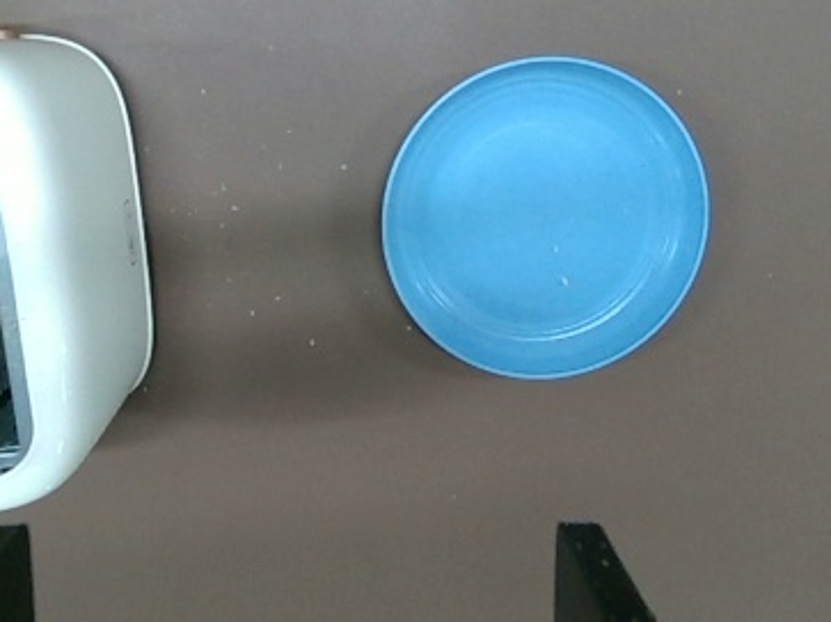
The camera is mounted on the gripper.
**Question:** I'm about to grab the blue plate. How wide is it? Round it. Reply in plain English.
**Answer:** The real-world width of the blue plate is close to 8 inches.

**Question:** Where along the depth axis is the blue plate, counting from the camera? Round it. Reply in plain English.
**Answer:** The blue plate sits 22 inches from the camera.

